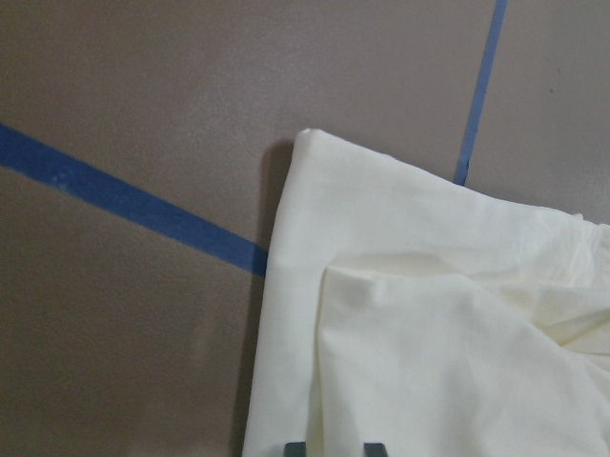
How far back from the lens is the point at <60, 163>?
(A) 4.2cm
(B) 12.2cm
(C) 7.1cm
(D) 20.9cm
(B)
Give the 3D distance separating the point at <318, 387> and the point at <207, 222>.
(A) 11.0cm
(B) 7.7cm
(B)
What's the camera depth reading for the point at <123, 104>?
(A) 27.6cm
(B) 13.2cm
(B)
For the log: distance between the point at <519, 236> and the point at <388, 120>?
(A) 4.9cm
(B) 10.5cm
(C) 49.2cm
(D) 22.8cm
(B)
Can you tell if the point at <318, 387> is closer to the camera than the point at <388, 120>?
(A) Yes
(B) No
(A)
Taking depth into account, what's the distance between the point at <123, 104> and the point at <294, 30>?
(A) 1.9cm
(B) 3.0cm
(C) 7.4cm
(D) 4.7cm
(C)
